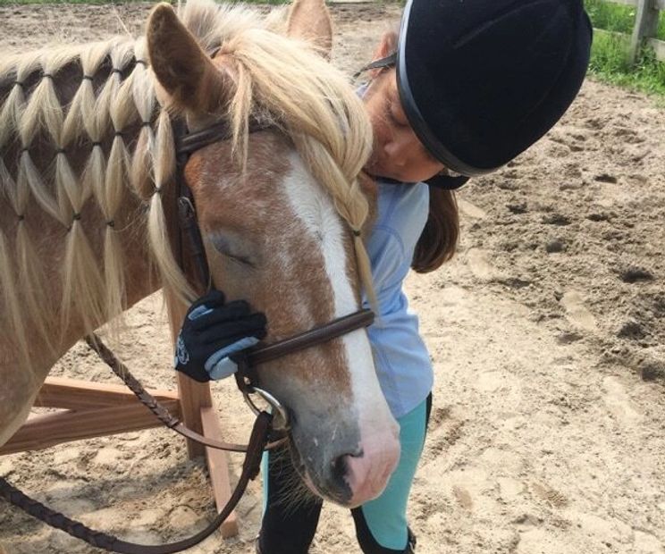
### Nearer to camera: the metal bit ring at (272, 405), or the light blue long-sleeve shirt at (391, 298)?
the metal bit ring

### Distance of the black riding glove at (215, 336) from the lens in metres? Roughly is fine.
approximately 1.5 m

